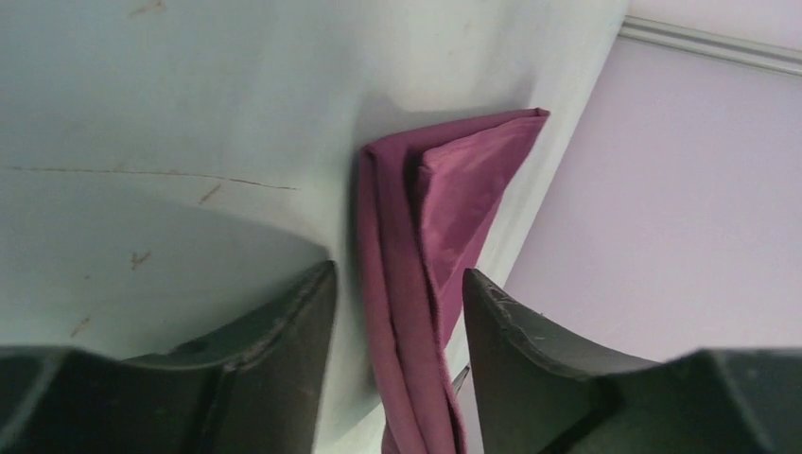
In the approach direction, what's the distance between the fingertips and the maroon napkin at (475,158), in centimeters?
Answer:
~8.5 centimeters
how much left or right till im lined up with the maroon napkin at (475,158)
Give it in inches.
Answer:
1.6 inches right
